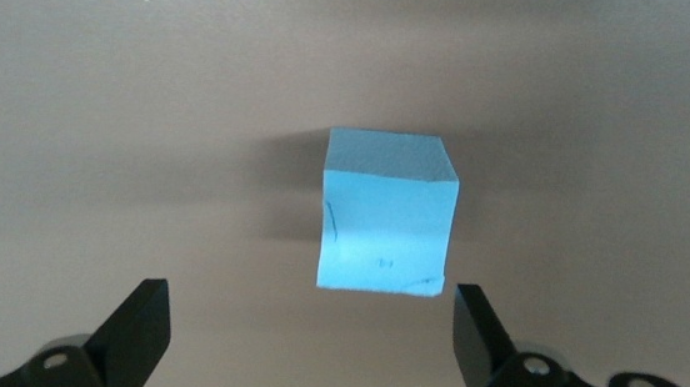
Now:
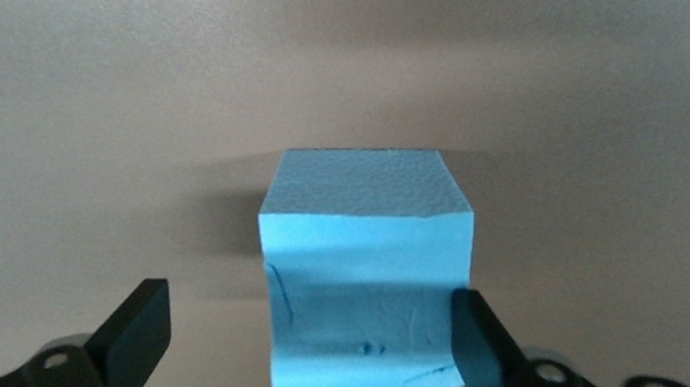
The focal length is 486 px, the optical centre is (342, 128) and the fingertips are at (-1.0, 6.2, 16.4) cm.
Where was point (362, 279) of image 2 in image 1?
[383, 218]
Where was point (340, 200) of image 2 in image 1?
[374, 166]
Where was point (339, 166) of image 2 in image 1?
[372, 143]
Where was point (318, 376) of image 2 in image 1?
[348, 277]
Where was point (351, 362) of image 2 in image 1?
[370, 270]
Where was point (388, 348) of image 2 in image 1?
[395, 264]
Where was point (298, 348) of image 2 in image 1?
[337, 259]
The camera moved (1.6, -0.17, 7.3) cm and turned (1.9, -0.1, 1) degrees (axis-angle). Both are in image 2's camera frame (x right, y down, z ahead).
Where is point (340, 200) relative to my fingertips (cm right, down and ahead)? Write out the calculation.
Same point in image 1: (374, 166)
Lens distortion: small
With the camera's turn undone = (374, 166) rotated by (-1.9, 0.1, -1) degrees = (376, 182)
Parallax in x = 376 − 340 = 36 px
Pixels from centre = 376 − 342 = 34 px
Depth = (focal length × move right − pixels from centre × move ahead) ÷ parallax = (486 × 1.6 − 34 × 7.3) ÷ 36 = (777.6 − 248.2) ÷ 36 = 529.4 ÷ 36 = 14.7 cm
Right of the camera = (x − centre x) × depth ÷ focal length = (340 − 342) × 14.7 ÷ 486 = -0.1 cm
Down from the camera = (y − centre y) × depth ÷ focal length = (200 − 128) × 14.7 ÷ 486 = 2.2 cm
Offset = (right, down, depth) − fingertips = (-0.1, 2.2, 14.7) − (-1.0, 6.2, 16.4) = (0.9, -4.0, -1.7) cm
Between the fingers? no
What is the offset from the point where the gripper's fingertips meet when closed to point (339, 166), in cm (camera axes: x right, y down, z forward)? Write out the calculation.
Same point in image 1: (372, 143)
Lens distortion: small
With the camera's turn undone = (372, 143) rotated by (-1.9, 0.1, -1) degrees = (373, 159)
Parallax in x = 373 − 339 = 34 px
Pixels from centre = 373 − 342 = 31 px
Depth = (focal length × move right − pixels from centre × move ahead) ÷ parallax = (486 × 1.6 − 31 × 7.3) ÷ 34 = (777.6 − 226.3) ÷ 34 = 551.3 ÷ 34 = 16.2 cm
Right of the camera = (x − centre x) × depth ÷ focal length = (339 − 342) × 16.2 ÷ 486 = -0.1 cm
Down from the camera = (y − centre y) × depth ÷ focal length = (166 − 128) × 16.2 ÷ 486 = 1.3 cm
Offset = (right, down, depth) − fingertips = (-0.1, 1.3, 16.2) − (-1.0, 6.2, 16.4) = (0.9, -4.9, -0.2) cm
Between the fingers? no
